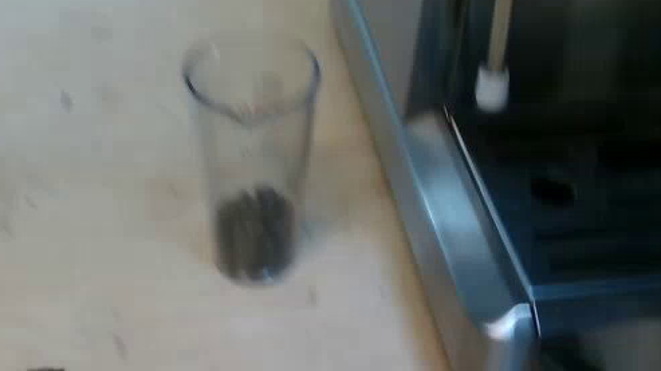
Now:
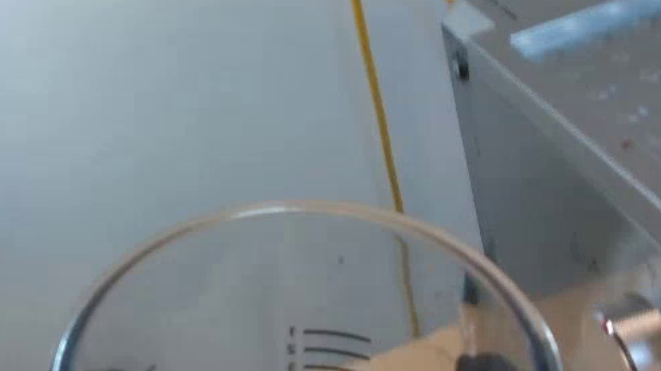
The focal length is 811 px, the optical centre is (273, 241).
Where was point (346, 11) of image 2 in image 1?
out of view
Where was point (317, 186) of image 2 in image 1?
out of view
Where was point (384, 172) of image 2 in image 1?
out of view
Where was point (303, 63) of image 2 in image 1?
out of view
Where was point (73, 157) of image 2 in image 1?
out of view
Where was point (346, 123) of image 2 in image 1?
out of view
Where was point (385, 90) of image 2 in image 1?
out of view
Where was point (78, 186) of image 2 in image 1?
out of view
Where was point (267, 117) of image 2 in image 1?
out of view
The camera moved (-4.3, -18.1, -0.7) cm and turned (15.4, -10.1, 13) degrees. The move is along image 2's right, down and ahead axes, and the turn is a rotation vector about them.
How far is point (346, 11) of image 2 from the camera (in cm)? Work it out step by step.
In image 1: out of view, so can't triangulate
Depth by eye ≈ 96.7 cm
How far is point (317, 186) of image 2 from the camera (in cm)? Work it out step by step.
In image 1: out of view, so can't triangulate
Depth by eye ≈ 107.6 cm
